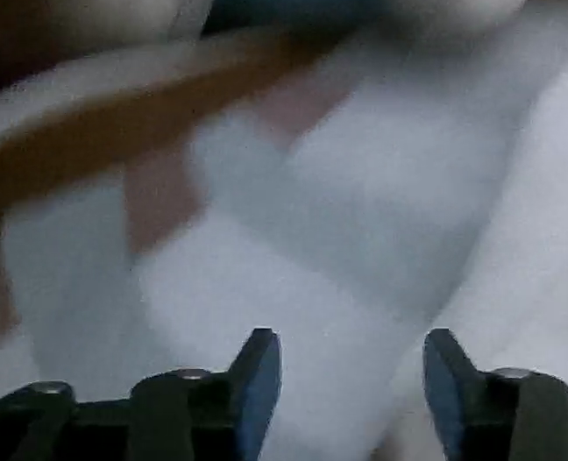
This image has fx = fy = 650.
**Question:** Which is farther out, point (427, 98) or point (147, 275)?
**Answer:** Point (427, 98).

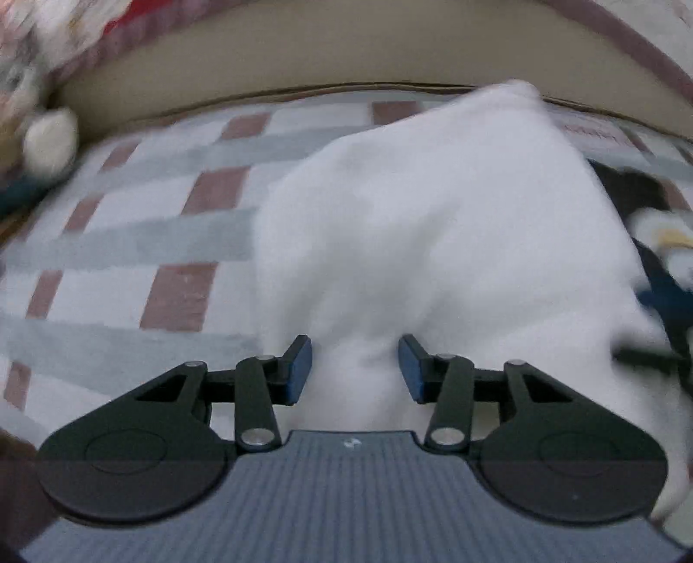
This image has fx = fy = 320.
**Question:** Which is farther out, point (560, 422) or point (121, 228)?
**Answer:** Point (121, 228).

